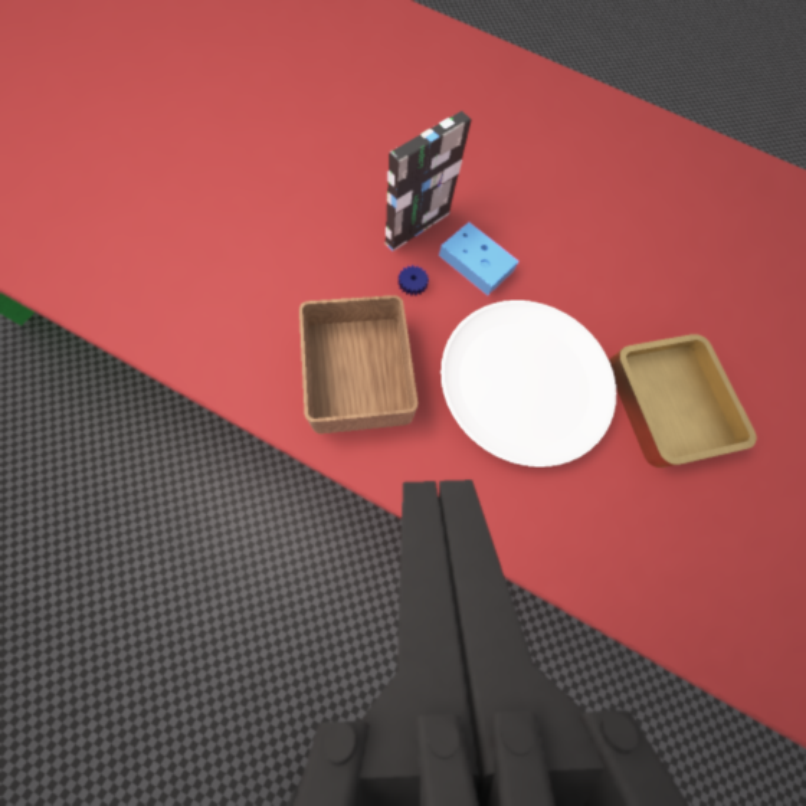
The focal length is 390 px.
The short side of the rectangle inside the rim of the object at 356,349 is 7.9 cm.
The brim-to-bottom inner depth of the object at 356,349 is 3.3 cm.
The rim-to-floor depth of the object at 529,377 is 1.0 cm.
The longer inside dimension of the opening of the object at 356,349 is 9.7 cm.
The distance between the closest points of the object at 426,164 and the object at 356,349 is 7.4 cm.
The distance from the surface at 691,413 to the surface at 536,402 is 13.9 cm.
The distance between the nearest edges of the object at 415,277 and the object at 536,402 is 5.0 cm.
